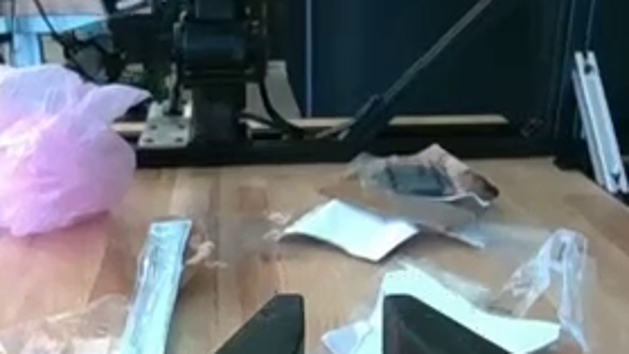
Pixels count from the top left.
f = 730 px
**Please report the distance between the lens and the spot at 251,199. In cm, please.**
Somewhere near 64.9 cm.

**Is the spot at 422,334 more than 20 cm from where the picture was taken? Yes or no?**
no

**how far away is the spot at 167,158 from the camera in this shot
In cm, please.**
73.1 cm, roughly.

**Pick the nearer of the spot at 98,170 and the spot at 188,118.**
The spot at 98,170, it seems.

**depth of the spot at 400,280
In cm, please.**
Depth: 46.5 cm.

**Please tell me the depth of the spot at 490,25 as seen from the camera. In cm, please.**
About 74.8 cm.

**Kindly provide the distance between the spot at 422,334 and the spot at 251,199. In cm, please.**
Best guess: 56.5 cm.

